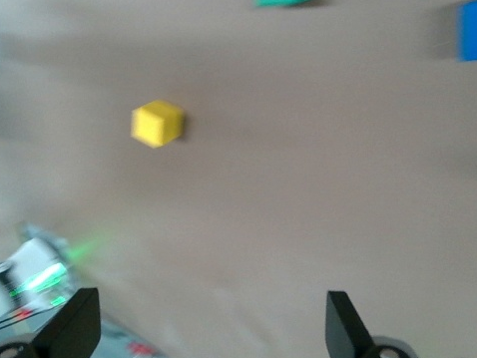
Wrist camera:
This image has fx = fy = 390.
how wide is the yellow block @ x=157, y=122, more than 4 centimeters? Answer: yes
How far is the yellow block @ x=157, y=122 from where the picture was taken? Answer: 0.565 meters
